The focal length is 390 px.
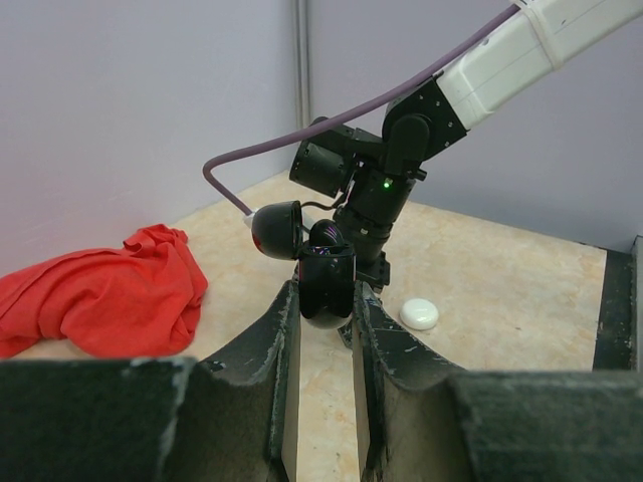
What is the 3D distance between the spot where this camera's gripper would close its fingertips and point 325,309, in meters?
0.013

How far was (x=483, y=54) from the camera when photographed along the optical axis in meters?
0.307

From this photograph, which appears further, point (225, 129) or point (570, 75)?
point (225, 129)

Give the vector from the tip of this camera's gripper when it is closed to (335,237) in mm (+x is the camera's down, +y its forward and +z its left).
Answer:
(-21, 2, -2)

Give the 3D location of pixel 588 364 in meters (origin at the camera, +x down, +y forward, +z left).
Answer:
(0.142, 0.449, -0.302)

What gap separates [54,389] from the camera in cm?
3.4

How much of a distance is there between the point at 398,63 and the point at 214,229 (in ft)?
1.631

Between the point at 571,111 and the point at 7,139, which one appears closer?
the point at 7,139

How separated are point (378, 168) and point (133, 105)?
1.557ft

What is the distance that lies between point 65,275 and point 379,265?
1.220 ft

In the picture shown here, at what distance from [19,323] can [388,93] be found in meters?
0.474

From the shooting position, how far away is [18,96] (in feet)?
1.655

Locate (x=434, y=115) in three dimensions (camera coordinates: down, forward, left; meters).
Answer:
(-0.105, 0.328, -0.090)

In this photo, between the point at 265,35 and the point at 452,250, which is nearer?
the point at 452,250

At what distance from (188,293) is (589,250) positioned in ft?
2.113

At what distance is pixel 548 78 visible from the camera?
663mm

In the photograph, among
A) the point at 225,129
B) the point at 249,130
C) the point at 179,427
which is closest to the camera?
the point at 179,427

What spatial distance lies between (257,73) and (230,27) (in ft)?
0.360

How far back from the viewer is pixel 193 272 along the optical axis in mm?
559

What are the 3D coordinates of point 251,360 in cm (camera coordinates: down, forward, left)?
(2.3, 7.7, 1.5)

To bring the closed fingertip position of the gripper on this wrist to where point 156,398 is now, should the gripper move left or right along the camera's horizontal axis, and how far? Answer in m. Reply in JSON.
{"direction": "left", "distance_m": 0.016}

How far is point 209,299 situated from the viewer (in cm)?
55.8

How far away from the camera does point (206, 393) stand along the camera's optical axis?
0.042 meters

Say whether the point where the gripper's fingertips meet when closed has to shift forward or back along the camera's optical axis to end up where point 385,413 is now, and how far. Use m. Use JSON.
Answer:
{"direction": "back", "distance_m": 0.098}

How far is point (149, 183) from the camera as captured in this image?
2.285ft

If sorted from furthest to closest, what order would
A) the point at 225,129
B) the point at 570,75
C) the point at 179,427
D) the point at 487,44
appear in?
1. the point at 225,129
2. the point at 570,75
3. the point at 487,44
4. the point at 179,427

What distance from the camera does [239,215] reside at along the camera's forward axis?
0.788 metres
